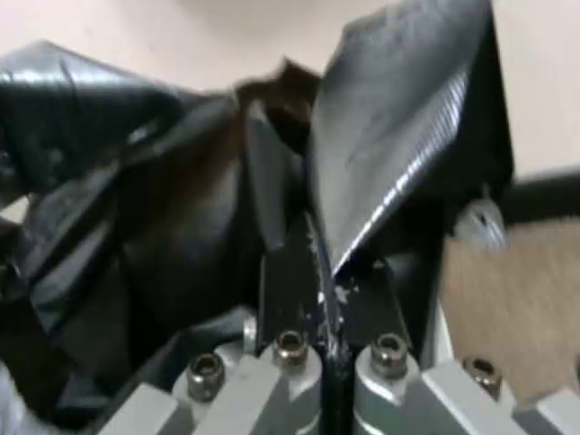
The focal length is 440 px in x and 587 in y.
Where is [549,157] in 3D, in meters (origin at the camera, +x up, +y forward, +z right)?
(0.055, 0.535, 0.317)

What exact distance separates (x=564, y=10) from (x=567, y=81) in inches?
2.63

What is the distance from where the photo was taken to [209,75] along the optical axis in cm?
55.0

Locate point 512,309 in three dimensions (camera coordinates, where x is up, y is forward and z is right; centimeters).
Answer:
(-8.4, 52.9, 26.7)

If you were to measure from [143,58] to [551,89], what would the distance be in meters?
0.483

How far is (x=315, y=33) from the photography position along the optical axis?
1.620 feet

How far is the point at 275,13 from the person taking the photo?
488mm

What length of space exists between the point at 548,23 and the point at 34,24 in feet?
1.957

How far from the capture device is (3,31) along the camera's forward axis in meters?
0.558

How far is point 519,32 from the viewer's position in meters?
0.454

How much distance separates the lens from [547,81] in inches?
18.86

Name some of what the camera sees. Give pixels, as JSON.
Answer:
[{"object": "bag", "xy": [122, 189]}]

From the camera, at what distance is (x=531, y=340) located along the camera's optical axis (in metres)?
0.503

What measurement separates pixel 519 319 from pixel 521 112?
183 mm

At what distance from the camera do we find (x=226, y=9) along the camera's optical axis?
0.494m
